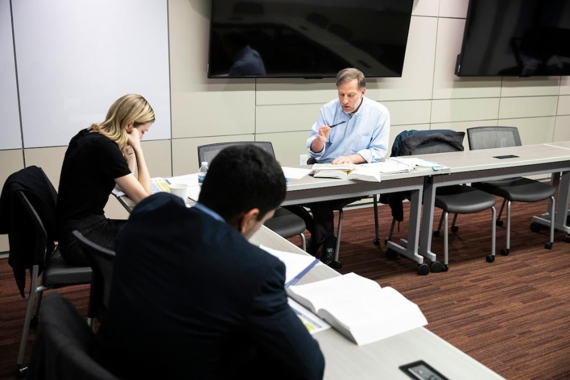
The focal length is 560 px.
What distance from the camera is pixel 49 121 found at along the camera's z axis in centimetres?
413

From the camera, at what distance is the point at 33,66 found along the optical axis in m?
3.99

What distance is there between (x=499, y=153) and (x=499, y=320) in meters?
1.58

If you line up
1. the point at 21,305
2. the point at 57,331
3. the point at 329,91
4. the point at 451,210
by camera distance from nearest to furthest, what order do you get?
the point at 57,331
the point at 21,305
the point at 451,210
the point at 329,91

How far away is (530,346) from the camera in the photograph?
303 centimetres

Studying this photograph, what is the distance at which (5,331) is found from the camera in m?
3.06

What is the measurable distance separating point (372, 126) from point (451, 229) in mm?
1478

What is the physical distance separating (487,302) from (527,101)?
3584mm

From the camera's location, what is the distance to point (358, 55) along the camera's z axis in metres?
5.18

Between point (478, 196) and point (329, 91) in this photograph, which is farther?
point (329, 91)

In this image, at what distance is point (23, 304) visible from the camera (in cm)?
340

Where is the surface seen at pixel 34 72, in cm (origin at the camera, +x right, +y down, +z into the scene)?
(-179, -84, 400)

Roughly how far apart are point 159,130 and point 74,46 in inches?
35.2

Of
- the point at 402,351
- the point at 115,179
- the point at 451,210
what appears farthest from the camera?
the point at 451,210

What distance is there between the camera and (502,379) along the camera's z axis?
4.65 feet

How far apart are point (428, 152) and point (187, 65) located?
2.06 meters

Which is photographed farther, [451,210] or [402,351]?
[451,210]

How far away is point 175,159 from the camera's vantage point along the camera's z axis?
4.67m

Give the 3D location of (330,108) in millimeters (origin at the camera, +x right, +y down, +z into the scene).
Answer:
(342, -613, 4211)

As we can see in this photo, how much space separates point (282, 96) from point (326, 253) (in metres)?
1.62

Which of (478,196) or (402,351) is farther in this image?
(478,196)

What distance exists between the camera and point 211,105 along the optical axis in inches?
185

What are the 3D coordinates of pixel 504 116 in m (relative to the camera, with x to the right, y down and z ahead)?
(2.46, -0.82, 6.25)
